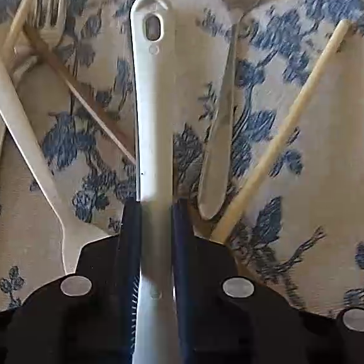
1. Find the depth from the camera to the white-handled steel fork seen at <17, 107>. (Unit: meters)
0.158
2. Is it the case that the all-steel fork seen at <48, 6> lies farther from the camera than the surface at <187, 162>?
yes
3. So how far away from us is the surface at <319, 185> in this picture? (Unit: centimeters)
14.6
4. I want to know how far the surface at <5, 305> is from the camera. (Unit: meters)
0.137
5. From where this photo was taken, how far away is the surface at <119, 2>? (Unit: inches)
7.1
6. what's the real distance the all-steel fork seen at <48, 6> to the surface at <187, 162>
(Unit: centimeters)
11.7
